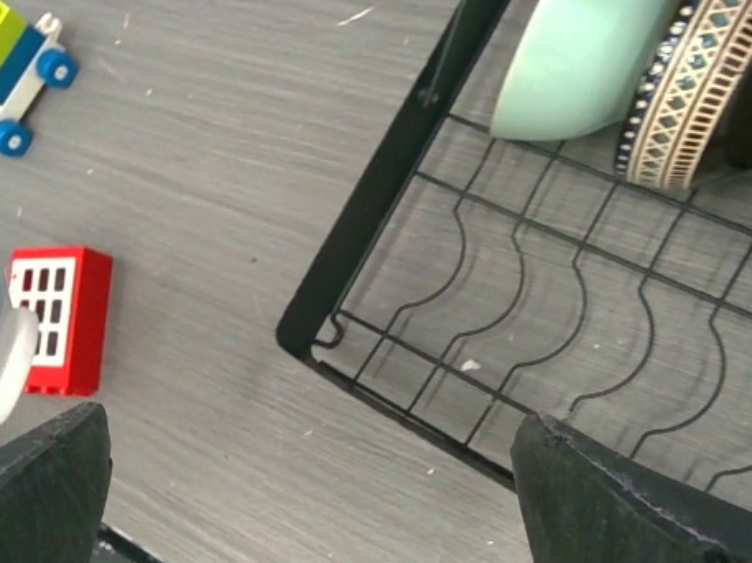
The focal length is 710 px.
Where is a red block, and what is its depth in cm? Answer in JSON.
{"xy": [60, 320], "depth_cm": 47.3}
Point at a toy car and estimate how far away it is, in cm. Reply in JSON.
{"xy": [5, 65], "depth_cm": 51.3}
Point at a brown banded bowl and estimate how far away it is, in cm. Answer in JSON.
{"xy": [721, 65], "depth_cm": 27.0}
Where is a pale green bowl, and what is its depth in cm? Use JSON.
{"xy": [581, 32], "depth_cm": 28.8}
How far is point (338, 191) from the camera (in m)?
0.447
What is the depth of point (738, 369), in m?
0.349
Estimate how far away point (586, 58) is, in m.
0.293
